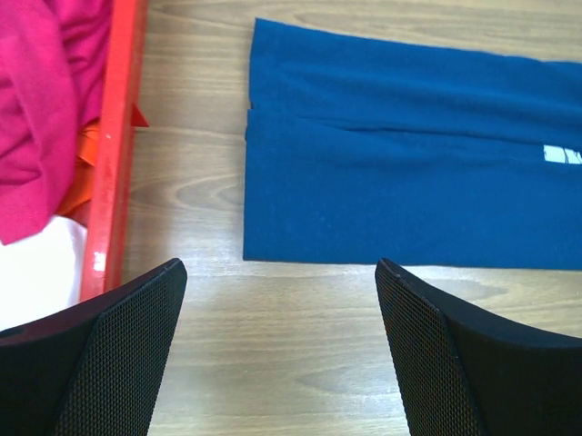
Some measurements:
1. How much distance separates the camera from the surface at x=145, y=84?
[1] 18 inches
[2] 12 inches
2
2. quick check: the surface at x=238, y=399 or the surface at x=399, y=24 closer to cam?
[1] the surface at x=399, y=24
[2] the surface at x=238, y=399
2
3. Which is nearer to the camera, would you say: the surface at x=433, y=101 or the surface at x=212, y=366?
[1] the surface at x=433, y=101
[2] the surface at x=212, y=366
2
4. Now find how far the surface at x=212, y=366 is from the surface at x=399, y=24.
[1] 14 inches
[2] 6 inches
1
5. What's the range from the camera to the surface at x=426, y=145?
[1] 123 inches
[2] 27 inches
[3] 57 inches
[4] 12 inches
4
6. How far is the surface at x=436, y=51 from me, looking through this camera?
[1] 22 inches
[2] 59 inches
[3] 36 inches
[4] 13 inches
4
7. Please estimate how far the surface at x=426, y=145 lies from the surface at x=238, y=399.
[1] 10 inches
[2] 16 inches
1
